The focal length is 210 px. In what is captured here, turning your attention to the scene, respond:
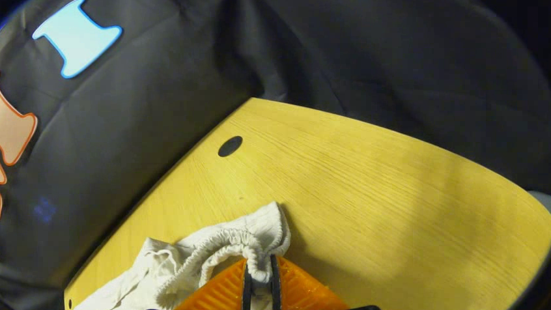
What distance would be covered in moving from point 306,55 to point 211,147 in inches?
14.64

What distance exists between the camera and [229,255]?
13.7 centimetres

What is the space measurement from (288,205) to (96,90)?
0.416 m

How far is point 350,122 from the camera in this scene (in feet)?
0.953

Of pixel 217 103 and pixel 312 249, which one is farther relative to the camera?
pixel 217 103

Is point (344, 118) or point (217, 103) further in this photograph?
point (217, 103)

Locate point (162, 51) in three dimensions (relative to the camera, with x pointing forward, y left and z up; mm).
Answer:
(333, 223, 249)

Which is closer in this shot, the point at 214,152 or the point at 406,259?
the point at 406,259

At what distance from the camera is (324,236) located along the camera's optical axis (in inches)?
7.00

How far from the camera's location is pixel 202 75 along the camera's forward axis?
414mm

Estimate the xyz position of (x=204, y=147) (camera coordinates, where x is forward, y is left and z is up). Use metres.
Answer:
(0.436, 0.153, 0.020)

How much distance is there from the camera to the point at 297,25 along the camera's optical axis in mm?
431

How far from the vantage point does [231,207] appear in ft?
0.866

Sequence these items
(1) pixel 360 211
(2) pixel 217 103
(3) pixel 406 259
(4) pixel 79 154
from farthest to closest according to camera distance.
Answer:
(2) pixel 217 103, (4) pixel 79 154, (1) pixel 360 211, (3) pixel 406 259

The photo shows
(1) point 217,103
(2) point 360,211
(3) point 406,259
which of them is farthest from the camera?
(1) point 217,103

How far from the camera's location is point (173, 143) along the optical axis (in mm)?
433

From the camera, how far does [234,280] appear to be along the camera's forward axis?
0.316ft

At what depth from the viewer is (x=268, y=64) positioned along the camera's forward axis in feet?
1.658

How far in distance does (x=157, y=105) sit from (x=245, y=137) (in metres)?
0.205

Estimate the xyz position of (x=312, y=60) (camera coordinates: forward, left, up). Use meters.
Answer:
(0.507, -0.103, 0.290)

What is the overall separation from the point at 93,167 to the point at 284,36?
582mm

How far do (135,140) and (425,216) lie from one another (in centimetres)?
49.2

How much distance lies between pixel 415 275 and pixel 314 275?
89mm
